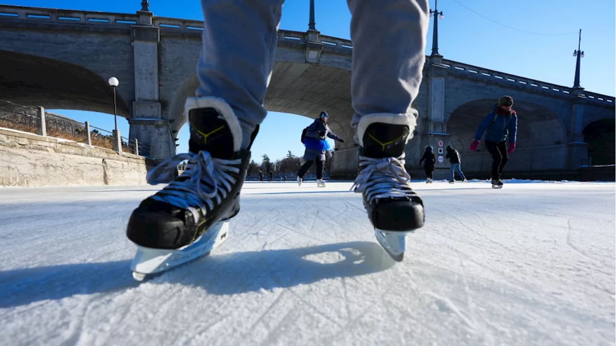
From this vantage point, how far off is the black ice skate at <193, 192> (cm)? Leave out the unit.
49.2

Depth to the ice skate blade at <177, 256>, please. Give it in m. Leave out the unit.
0.475

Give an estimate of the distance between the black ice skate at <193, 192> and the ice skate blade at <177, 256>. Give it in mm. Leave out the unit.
98

